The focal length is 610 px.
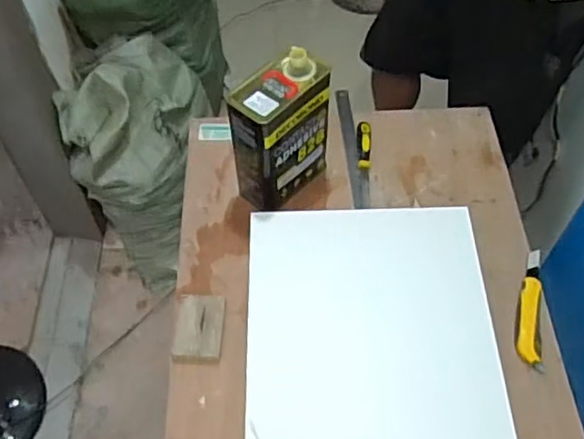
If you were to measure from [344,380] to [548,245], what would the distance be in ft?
2.580

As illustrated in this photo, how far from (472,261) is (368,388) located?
27.2 centimetres

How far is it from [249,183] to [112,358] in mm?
684

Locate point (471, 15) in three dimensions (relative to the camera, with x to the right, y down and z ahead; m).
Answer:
(0.345, -0.393, 1.182)

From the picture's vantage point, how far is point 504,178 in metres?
1.157

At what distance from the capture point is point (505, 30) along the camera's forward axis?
44.28 inches

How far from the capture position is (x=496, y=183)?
115.5cm

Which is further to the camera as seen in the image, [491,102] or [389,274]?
[491,102]

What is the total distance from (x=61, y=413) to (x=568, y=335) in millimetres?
1167

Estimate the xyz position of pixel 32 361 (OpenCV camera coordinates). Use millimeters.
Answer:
(-615, 337, 1457)

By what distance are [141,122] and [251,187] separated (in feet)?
1.434

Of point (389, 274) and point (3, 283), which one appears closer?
point (389, 274)

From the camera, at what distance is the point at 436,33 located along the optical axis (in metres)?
1.290

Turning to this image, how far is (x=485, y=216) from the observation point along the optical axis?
1120 millimetres

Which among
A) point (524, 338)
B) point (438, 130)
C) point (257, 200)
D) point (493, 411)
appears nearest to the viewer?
point (493, 411)

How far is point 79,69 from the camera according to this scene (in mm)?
1488

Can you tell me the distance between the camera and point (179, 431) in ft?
2.977

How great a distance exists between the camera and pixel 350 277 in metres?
0.993

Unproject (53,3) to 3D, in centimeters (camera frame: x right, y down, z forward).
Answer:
(-53.0, -48.0, 136.9)

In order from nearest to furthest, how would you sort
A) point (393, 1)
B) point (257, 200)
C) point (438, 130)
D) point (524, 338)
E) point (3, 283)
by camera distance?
point (524, 338) < point (257, 200) < point (438, 130) < point (393, 1) < point (3, 283)

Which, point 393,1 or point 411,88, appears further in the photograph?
point 411,88

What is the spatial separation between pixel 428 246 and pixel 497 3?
0.467 m

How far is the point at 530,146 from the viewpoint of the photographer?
4.819ft
